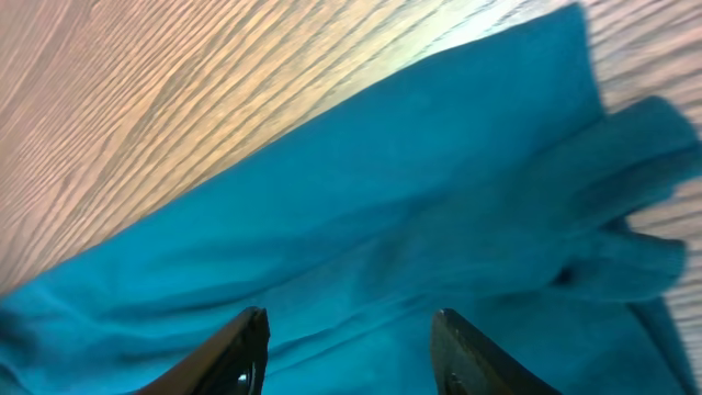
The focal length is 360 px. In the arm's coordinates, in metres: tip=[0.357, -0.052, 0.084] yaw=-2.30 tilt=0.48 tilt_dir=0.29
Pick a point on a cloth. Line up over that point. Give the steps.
Cloth: pixel (444, 196)
Spot straight below the gripper: (422, 236)
Error right in the image ≈ 0.009 m
Error up in the image ≈ 0.020 m
Image right, in the arm's axes = (cos(yaw), sin(yaw)) = (cos(-2.30), sin(-2.30)) = (-0.666, -0.746)
Image up, in the arm's axes = (-sin(yaw), cos(yaw)) = (0.746, -0.666)
Move = error right · image right + error up · image up = 0.009 · (-0.666, -0.746) + 0.020 · (0.746, -0.666) = (0.009, -0.020) m
Target = tip + move = (0.357, -0.052) + (0.009, -0.020) = (0.366, -0.072) m
Length of the move = √(0.009² + (-0.020)²) = 0.022 m
Lined up to begin with (within 0.02 m)? 0.022 ≥ 0.02, so no
